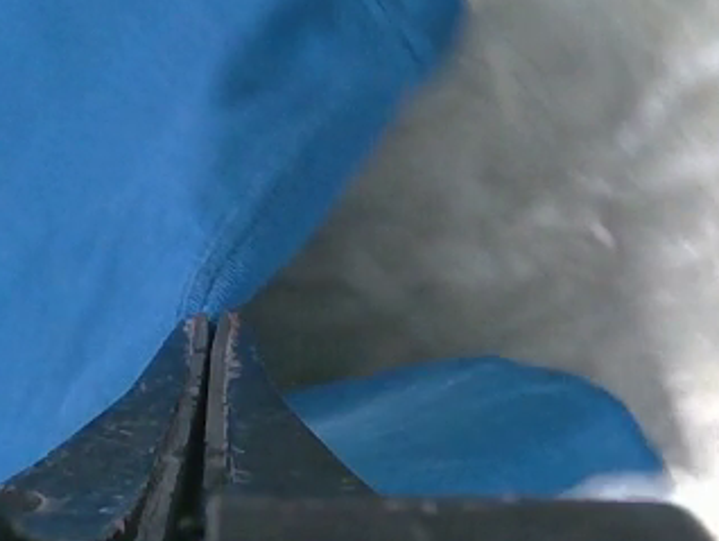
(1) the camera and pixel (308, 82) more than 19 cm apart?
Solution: yes
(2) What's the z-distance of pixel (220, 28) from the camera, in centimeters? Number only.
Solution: 34.0
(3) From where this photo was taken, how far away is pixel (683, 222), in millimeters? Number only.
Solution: 290
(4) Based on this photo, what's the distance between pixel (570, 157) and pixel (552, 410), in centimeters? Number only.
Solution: 8.3
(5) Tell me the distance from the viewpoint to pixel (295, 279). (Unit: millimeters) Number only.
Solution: 354
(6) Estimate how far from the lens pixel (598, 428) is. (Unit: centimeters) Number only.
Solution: 29.3
